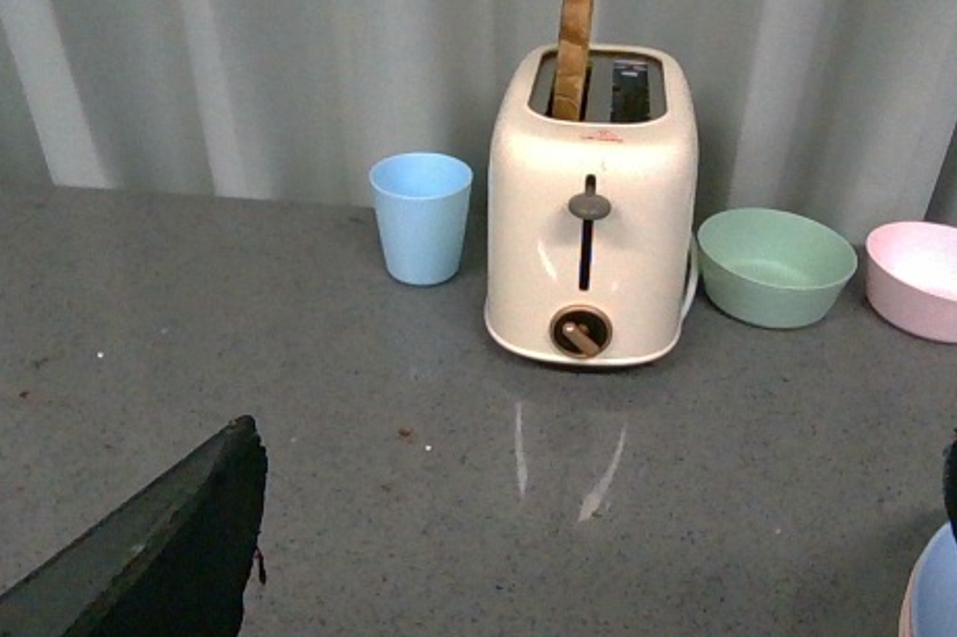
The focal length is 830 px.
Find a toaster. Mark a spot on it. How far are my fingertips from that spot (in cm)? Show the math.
Where the fingertips would meet: pixel (601, 448), depth ~ 10.2 cm
Toaster: pixel (592, 189), depth ~ 46.9 cm
Forward = object depth - fingertip depth = 46.9 - 10.2 = 36.7 cm
Right of the fingertips ~ 2.7 cm
Down from the fingertips ~ -6.9 cm
Total distance = sqrt(forward**2 + right**2 + down**2) = sqrt(36.7**2 + 2.7**2 + (-6.9)**2) = 37.4 cm
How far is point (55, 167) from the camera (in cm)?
77.5
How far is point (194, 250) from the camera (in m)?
0.69
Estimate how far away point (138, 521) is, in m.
0.08
